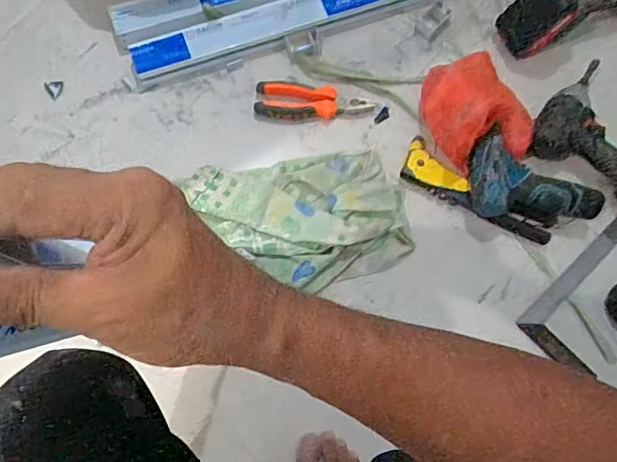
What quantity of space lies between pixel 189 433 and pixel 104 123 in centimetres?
52.2

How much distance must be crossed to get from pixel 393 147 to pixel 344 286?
256 millimetres

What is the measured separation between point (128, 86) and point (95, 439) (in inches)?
25.18

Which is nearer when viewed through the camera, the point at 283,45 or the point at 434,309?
the point at 434,309

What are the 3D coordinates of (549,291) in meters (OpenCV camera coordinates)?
(0.363, 0.093, 0.807)

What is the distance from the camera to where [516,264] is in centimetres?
81.2

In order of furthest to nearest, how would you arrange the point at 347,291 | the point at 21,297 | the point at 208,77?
the point at 208,77 > the point at 347,291 > the point at 21,297

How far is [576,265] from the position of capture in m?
0.843

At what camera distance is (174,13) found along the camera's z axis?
0.875 m

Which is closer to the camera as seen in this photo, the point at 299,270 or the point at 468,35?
the point at 299,270

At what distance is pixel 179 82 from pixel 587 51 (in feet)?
2.195

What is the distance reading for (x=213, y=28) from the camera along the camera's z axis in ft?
2.908

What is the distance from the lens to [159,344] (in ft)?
0.693

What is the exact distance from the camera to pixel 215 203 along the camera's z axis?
78.5 cm

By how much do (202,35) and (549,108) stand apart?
0.578 meters

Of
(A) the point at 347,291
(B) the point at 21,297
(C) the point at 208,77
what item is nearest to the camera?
(B) the point at 21,297

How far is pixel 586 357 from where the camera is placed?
78.2 cm

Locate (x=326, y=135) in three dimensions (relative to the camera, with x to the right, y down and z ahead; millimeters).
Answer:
(27, -156, 867)

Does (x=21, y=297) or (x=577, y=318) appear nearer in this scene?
(x=21, y=297)

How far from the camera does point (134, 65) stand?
867mm

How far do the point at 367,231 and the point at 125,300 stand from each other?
61.9 cm

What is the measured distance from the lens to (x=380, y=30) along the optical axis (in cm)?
95.2

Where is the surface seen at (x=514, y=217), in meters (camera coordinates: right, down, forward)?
(0.313, -0.018, 0.820)
